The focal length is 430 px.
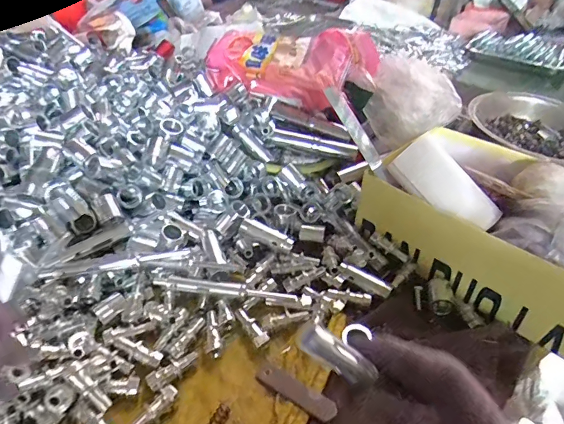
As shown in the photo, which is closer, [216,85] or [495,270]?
[495,270]

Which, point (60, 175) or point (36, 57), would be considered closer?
point (60, 175)

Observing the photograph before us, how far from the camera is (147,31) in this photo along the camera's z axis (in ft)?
3.246

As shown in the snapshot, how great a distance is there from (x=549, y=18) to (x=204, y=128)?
1228 millimetres

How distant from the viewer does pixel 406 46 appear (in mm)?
1169

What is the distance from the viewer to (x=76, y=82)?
1.913 feet

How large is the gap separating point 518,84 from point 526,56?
0.073m

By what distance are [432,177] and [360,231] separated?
4.71 inches

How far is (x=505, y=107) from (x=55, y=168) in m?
0.713

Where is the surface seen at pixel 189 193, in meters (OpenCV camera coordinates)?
(-0.122, -0.025, 0.564)

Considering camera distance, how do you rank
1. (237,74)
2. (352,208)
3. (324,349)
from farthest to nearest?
1. (237,74)
2. (352,208)
3. (324,349)

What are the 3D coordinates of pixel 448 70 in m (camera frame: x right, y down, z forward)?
(0.412, -0.349, 1.057)

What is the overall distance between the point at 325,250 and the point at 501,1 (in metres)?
1.173

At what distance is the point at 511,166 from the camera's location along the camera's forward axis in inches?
22.53

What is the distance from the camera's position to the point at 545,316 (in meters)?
0.448

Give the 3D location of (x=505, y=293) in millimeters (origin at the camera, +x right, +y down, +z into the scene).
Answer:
(246, 89, 468)

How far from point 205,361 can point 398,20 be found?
1.218 meters

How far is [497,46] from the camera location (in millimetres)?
1092

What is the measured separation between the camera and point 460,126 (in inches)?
29.08

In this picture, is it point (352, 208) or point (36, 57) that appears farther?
point (36, 57)

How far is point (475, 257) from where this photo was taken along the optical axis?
0.469m

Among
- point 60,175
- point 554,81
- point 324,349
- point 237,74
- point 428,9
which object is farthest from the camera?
point 428,9

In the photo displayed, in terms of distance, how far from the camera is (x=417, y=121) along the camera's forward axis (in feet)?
2.010
